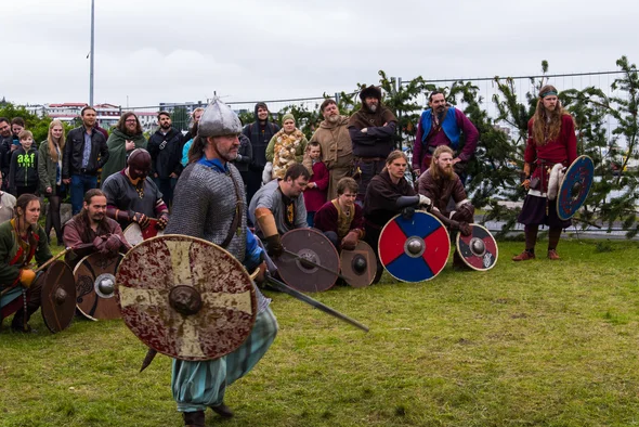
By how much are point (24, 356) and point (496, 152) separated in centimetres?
660

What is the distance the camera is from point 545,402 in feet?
15.7

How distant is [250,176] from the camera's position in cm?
1152

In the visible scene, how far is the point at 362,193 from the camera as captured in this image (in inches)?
408

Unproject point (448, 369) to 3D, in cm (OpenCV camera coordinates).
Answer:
(76, 91, 550)

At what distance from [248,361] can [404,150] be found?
7.36 meters

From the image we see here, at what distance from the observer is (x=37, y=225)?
7037mm

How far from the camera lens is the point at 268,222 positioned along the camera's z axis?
667 centimetres

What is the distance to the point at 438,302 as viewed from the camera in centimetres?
770

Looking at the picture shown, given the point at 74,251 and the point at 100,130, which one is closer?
the point at 74,251

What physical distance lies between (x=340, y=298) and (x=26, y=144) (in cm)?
546

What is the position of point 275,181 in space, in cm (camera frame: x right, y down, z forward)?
(-41, -30, 872)

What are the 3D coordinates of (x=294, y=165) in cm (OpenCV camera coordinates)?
(-23, -43, 847)

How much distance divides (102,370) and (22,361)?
0.62 meters

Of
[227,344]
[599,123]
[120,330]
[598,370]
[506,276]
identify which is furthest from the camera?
[599,123]

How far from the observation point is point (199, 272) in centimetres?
418

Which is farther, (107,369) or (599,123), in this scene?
(599,123)

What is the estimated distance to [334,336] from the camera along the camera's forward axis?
256 inches

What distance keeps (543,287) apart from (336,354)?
2.94m

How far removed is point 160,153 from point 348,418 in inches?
283

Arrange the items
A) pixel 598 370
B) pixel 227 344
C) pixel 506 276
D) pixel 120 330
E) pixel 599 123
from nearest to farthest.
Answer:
pixel 227 344 < pixel 598 370 < pixel 120 330 < pixel 506 276 < pixel 599 123

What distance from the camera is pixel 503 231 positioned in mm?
11505

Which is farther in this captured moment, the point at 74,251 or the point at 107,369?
the point at 74,251
